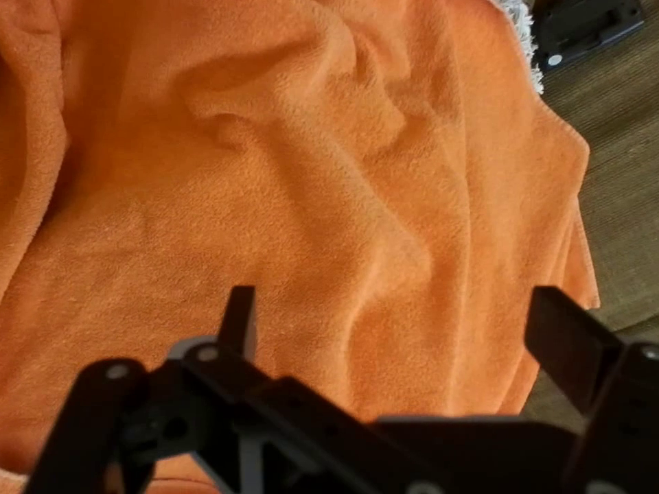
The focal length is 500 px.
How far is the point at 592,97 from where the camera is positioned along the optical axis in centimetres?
59.1

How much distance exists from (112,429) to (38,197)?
28.1 cm

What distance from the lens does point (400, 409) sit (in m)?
0.358

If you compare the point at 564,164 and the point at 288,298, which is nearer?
the point at 288,298

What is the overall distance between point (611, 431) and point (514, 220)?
1.473 feet

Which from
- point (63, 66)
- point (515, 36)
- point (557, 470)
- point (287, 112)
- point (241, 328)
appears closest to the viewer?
point (557, 470)

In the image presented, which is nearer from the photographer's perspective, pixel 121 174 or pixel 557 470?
pixel 557 470

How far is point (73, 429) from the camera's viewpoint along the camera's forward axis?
0.087 metres

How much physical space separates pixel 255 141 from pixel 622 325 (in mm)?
627

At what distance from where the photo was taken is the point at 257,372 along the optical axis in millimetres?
106

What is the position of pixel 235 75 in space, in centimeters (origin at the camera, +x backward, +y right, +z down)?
(-31.3, -5.9, -10.8)

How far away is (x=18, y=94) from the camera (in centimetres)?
33.2

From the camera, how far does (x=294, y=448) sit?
0.082 meters

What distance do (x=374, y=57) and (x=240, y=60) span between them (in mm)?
112

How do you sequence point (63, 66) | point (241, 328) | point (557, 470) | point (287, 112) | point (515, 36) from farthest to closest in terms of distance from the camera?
point (515, 36)
point (63, 66)
point (287, 112)
point (241, 328)
point (557, 470)

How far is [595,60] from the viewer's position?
0.574m

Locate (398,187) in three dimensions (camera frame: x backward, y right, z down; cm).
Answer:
(-36.8, 4.9, -4.3)

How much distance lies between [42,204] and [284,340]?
18.2 centimetres

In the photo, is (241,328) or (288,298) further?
(288,298)

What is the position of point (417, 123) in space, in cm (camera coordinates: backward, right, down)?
(-38.0, 6.5, -9.2)

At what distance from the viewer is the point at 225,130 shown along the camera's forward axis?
31.9 cm

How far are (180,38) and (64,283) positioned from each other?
0.571 feet

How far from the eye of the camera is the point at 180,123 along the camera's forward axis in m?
0.331
